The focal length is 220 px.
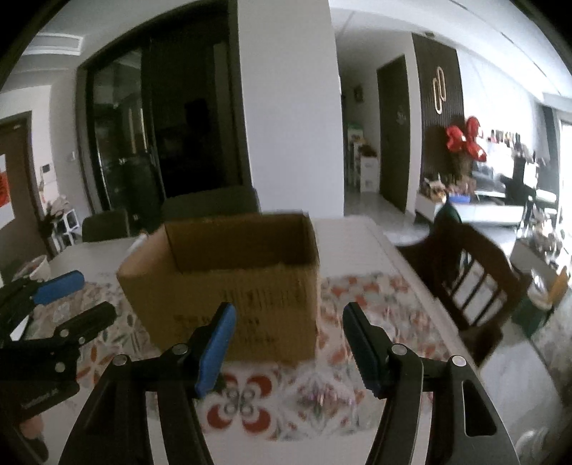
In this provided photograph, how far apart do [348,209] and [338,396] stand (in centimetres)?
277.1

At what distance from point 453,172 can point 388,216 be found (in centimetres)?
102.5

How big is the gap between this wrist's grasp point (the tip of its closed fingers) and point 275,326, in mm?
103

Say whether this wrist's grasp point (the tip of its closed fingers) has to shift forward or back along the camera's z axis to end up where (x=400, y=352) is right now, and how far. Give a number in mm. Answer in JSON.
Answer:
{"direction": "back", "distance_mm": 60}

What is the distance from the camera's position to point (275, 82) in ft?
3.446

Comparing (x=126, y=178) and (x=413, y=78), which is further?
(x=413, y=78)

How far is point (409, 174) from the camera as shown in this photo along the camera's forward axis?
7.490 ft

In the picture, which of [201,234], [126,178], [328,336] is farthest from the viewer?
[126,178]

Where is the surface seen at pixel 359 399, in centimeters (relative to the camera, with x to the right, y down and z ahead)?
(8.1, 17.8, 20.2)

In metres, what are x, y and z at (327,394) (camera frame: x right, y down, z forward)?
(0.042, 0.163, 0.201)

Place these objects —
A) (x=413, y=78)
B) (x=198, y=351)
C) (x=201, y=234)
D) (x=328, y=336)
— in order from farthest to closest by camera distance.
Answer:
(x=413, y=78), (x=201, y=234), (x=328, y=336), (x=198, y=351)

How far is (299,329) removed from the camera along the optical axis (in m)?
0.222

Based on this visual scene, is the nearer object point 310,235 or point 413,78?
point 310,235

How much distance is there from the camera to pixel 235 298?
0.199 meters

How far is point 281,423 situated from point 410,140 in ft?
9.118

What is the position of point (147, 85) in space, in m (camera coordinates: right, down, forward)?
(-1.053, -1.188, 1.041)

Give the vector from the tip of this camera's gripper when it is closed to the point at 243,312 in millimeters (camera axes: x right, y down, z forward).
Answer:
(-46, 29, 79)

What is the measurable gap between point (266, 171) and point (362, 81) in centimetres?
324.7

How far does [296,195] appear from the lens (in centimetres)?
141.0

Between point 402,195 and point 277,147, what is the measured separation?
2.076 m

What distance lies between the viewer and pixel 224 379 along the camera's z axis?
23.9cm

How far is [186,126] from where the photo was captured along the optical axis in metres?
1.299

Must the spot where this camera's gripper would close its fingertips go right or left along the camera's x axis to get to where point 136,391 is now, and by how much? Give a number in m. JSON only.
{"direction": "left", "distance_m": 0.055}

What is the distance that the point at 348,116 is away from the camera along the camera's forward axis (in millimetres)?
3632

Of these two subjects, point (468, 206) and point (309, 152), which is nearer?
point (309, 152)

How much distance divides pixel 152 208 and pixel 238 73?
3.991 ft

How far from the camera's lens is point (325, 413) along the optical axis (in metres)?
0.193
